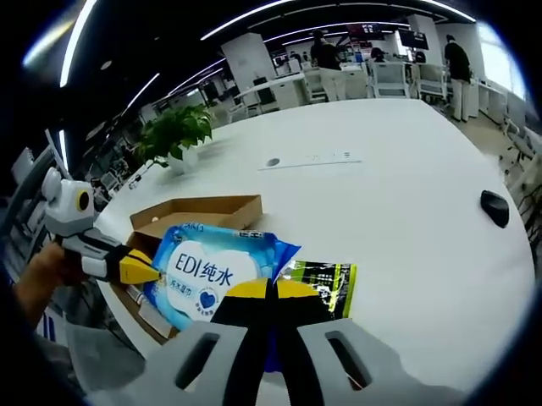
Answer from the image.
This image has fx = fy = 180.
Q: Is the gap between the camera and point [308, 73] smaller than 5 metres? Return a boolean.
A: True
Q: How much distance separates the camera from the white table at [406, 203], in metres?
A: 0.26 metres.
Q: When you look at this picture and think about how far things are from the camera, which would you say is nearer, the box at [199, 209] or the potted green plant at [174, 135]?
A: The box.
